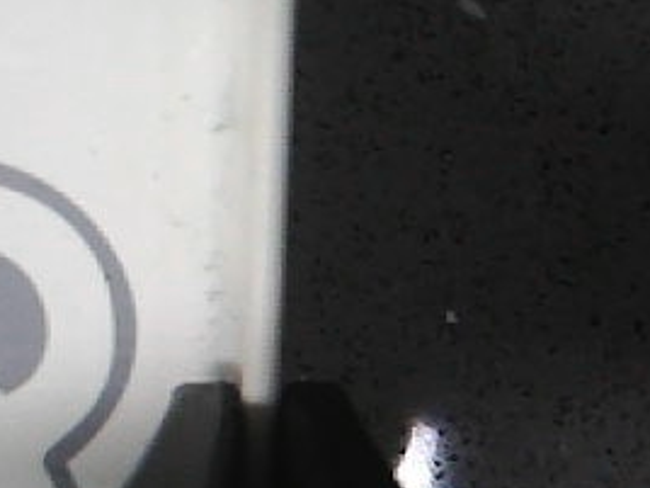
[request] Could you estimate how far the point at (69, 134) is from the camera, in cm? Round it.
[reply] Looks like 14 cm.
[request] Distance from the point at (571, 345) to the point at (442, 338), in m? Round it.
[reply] It's about 0.03 m.
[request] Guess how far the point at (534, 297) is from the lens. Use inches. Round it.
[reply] About 11 in from the camera.
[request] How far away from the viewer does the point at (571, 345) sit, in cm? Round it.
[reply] It's 28 cm away.
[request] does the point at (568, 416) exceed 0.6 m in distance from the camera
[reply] No
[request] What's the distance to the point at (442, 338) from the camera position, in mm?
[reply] 279 mm, roughly.
